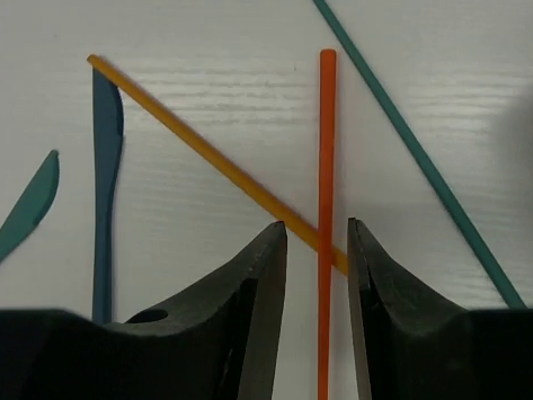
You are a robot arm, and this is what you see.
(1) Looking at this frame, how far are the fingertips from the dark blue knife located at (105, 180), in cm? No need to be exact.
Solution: Around 12 centimeters
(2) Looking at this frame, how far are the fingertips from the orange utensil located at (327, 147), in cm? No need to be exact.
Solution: Around 6 centimeters
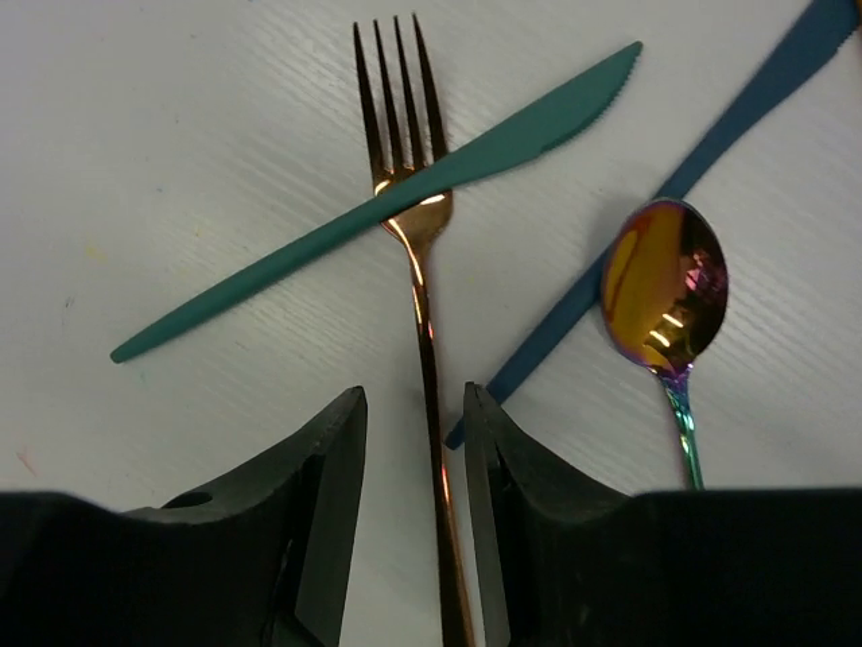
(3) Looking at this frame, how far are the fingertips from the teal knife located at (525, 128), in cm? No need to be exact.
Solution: Around 8 centimeters
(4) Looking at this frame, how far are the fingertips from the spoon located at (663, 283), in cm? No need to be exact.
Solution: Around 7 centimeters
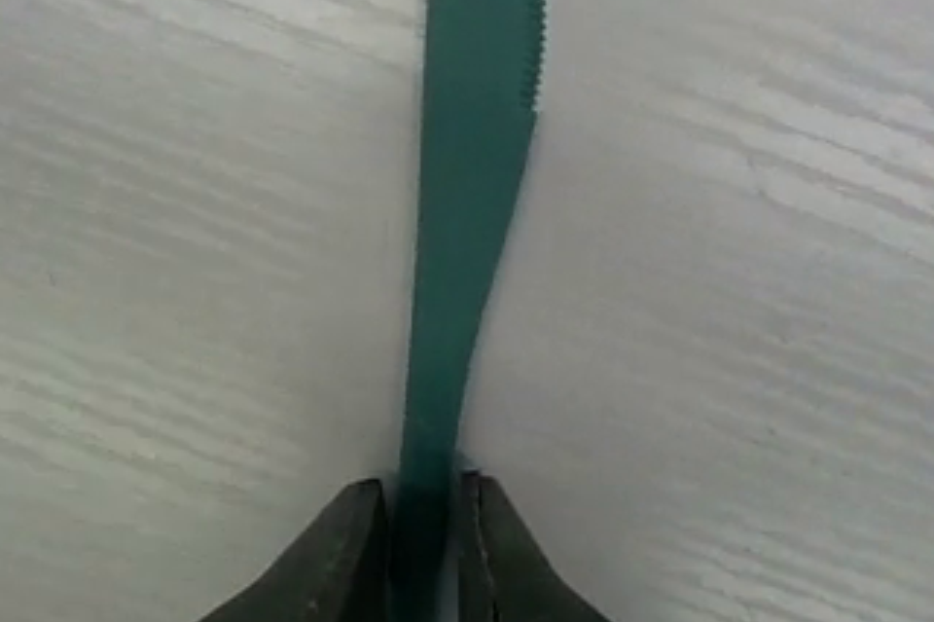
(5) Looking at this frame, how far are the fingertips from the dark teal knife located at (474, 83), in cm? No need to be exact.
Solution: Around 5 centimeters
